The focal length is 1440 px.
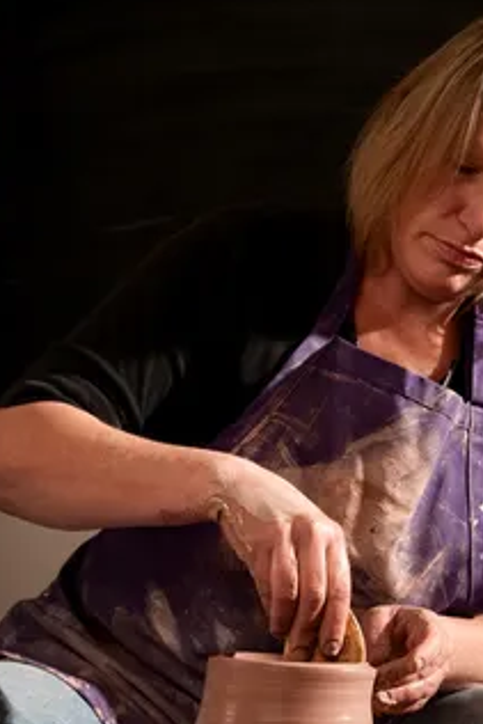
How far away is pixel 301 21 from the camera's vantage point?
2.89 meters

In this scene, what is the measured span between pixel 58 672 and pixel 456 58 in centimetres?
87

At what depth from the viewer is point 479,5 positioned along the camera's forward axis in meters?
2.82

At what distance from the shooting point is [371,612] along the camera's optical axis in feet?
5.01

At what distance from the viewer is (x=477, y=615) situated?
5.71ft

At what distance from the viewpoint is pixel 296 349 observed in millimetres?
1695

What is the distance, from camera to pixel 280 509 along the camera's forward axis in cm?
134

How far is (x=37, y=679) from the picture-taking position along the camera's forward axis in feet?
4.94

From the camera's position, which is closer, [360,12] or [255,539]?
[255,539]

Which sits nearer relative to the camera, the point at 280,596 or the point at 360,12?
the point at 280,596

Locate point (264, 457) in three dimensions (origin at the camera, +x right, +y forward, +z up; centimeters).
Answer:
(3, 167, -11)

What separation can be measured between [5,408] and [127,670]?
32 cm

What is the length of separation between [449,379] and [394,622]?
1.21 ft

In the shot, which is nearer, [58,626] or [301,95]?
[58,626]

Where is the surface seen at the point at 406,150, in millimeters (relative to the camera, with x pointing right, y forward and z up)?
(200, 1758, 256)

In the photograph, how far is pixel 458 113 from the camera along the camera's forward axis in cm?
171

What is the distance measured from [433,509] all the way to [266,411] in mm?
232

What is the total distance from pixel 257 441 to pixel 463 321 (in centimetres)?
34

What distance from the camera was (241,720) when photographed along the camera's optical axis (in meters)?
1.22

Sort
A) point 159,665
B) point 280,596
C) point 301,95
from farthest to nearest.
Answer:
point 301,95 → point 159,665 → point 280,596

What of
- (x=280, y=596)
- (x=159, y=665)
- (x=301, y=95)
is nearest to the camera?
(x=280, y=596)

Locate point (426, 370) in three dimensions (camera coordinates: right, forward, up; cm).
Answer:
(23, 177, -1)

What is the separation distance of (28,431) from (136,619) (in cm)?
25
